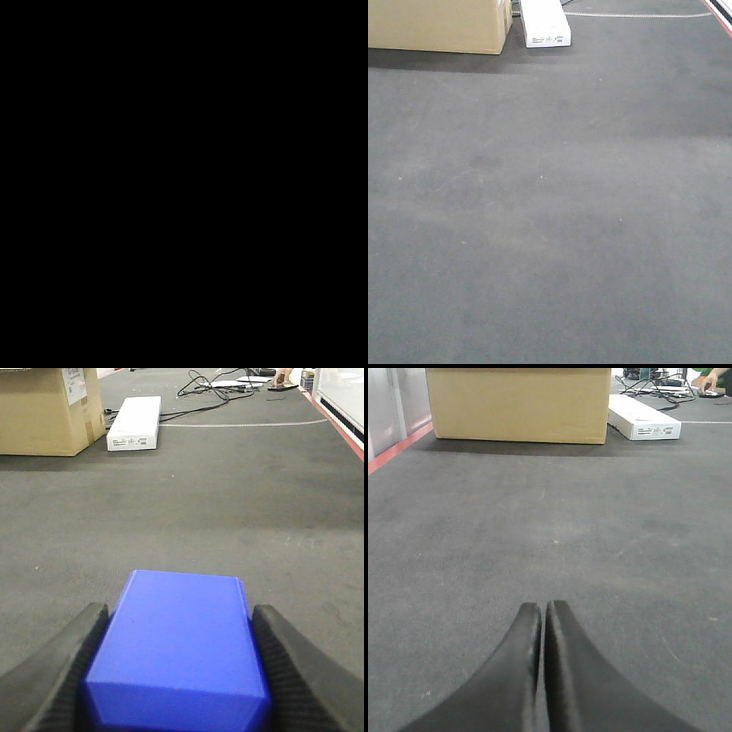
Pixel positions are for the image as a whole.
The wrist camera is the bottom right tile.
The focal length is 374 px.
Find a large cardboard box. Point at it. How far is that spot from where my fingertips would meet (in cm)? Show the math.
Where the fingertips would meet: at (546, 626), depth ≈ 12.0 cm
Large cardboard box: at (519, 405), depth ≈ 95.7 cm
Forward = object depth − fingertip depth = 95.7 − 12.0 = 83.7 cm
Right of the fingertips ≈ -6.6 cm
Down from the fingertips ≈ -35.4 cm
Straight-line distance = √(forward² + right² + down²) = √(83.7² + (-6.6)² + (-35.4)²) = 91.1 cm
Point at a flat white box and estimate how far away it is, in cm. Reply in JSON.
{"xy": [644, 423], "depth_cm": 102.2}
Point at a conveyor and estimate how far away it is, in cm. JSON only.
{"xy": [653, 557], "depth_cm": 47.2}
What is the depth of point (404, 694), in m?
0.29
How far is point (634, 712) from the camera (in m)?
0.06
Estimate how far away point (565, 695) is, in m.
0.07
